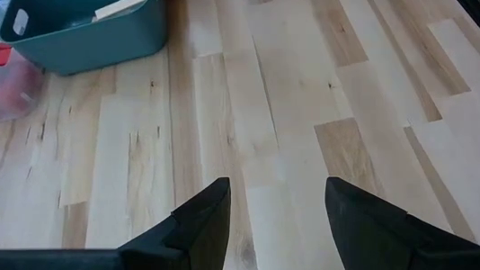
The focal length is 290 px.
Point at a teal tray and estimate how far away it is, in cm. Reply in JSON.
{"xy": [73, 45], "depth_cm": 37.2}
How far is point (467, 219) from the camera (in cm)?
26.1
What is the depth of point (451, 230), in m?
0.258
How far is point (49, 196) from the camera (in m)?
0.337
